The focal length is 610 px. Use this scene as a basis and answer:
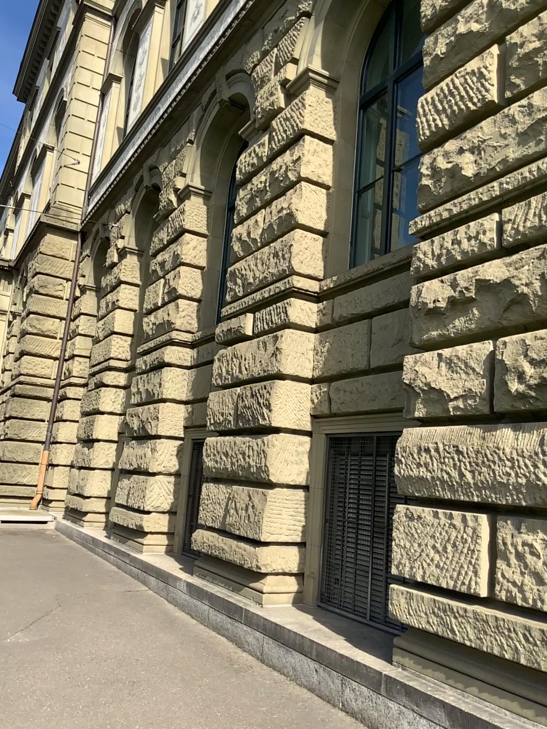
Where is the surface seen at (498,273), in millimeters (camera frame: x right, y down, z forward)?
(1359, -501, 3650)

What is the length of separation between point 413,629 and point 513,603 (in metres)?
0.77

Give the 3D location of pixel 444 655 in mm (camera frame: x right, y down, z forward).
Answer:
(998, 1731, 3523)

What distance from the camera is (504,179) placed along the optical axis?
3.76 meters

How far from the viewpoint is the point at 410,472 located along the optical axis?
394 cm

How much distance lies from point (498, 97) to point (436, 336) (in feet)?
5.22

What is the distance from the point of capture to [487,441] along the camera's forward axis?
11.4 ft

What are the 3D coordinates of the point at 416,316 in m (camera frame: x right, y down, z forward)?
(1.00, -0.28, 4.23)

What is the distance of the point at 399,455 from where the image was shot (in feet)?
13.4

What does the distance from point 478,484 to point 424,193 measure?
2145mm

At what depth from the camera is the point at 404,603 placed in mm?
3783

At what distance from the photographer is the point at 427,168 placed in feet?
14.5

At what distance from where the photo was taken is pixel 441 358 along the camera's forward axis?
390 cm

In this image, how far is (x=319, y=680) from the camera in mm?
4184

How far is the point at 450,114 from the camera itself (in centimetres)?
432
